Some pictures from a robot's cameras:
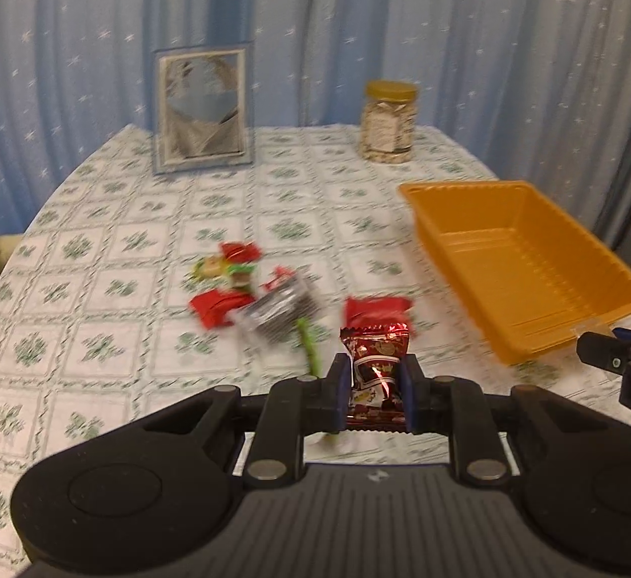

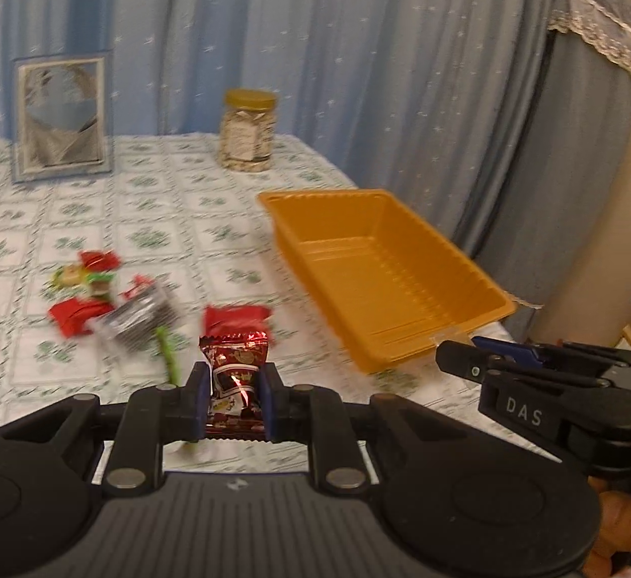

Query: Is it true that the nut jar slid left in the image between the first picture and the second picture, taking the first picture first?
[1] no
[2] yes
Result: 2
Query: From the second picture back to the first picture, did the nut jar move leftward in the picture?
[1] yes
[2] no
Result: 2
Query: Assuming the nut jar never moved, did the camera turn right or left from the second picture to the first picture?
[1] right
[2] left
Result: 2
